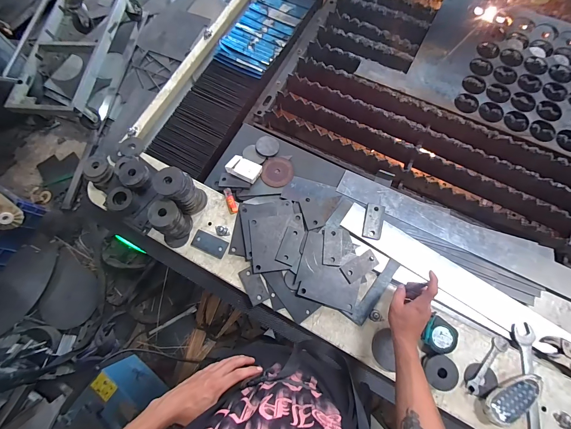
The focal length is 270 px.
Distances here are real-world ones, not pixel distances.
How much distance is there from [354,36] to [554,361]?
3.643ft

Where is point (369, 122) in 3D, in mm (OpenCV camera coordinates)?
(274, -300, 878)

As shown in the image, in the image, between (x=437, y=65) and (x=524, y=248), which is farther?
(x=437, y=65)

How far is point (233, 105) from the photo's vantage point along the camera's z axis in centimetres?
91.2

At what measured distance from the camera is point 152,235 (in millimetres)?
782

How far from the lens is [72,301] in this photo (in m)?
1.537

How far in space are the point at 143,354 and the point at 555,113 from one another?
200.6cm

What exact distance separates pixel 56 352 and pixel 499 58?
2352mm

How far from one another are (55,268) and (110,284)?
0.360m

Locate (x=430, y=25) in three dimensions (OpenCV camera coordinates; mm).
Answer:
(514, -670, 957)

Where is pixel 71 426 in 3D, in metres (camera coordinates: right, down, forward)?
(-0.891, 0.881, 1.122)

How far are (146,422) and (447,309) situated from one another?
0.710 m

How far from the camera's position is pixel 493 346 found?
0.661m

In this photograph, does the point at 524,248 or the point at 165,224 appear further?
the point at 524,248

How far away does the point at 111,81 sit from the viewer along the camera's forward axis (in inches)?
74.09

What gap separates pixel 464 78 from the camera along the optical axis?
34.98 inches

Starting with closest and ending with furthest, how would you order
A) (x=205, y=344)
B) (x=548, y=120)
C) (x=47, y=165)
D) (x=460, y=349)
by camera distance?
(x=460, y=349), (x=548, y=120), (x=205, y=344), (x=47, y=165)

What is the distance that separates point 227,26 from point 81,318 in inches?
64.62

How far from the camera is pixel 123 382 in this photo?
47.04 inches

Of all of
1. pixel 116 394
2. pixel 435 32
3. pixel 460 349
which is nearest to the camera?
pixel 460 349

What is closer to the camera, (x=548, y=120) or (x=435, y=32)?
(x=548, y=120)

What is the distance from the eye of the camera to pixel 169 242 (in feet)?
2.510

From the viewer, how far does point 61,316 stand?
1507 millimetres
